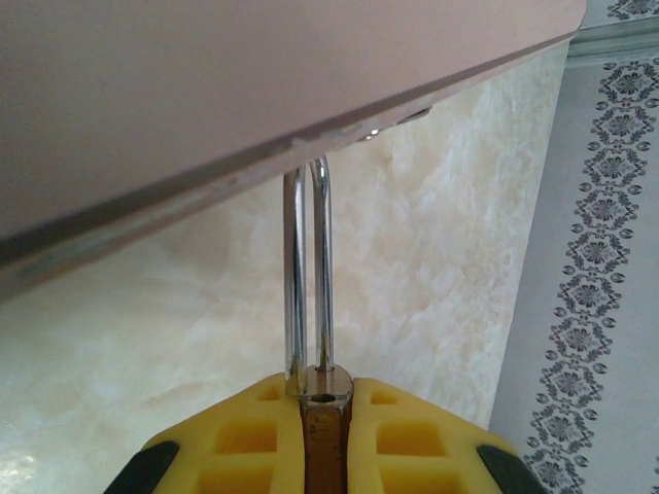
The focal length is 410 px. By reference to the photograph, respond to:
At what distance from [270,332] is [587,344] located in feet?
1.716

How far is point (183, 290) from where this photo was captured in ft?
0.432

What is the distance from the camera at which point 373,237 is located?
0.219m

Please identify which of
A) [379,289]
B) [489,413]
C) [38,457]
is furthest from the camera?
[489,413]

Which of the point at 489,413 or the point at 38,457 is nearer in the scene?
the point at 38,457

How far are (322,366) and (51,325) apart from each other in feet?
0.231

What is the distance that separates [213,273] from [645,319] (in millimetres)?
571

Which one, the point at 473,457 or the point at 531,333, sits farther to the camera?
the point at 531,333

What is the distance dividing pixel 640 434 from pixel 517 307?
19.9 cm

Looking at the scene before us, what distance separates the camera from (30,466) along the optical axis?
10.4 centimetres

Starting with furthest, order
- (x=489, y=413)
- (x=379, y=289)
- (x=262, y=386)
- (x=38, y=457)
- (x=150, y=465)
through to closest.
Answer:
(x=489, y=413)
(x=379, y=289)
(x=38, y=457)
(x=262, y=386)
(x=150, y=465)

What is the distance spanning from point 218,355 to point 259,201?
0.059 meters

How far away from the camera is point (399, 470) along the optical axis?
0.058m

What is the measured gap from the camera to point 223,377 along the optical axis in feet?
0.495

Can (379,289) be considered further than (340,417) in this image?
Yes

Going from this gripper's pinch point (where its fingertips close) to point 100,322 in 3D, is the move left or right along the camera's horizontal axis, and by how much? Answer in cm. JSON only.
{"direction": "left", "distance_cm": 6.3}

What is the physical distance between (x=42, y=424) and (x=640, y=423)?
0.612m

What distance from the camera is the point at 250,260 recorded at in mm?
152

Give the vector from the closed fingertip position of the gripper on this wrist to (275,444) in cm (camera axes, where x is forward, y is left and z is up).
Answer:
(-2.4, 0.9, 0.1)

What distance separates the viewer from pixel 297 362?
0.084 metres

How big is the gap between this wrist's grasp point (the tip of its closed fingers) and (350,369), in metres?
0.132

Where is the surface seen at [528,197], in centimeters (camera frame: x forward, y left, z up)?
(48.5, -24.8, 6.4)

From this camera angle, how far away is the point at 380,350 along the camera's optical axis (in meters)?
0.246

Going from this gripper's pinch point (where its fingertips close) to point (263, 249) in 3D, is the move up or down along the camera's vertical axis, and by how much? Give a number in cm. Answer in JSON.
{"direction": "up", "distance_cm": 3.5}

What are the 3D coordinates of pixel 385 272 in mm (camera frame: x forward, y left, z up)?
(235, -36, -13)

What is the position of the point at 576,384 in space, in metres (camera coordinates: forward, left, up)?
(0.525, -0.332, -0.176)

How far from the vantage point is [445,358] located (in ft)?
1.118
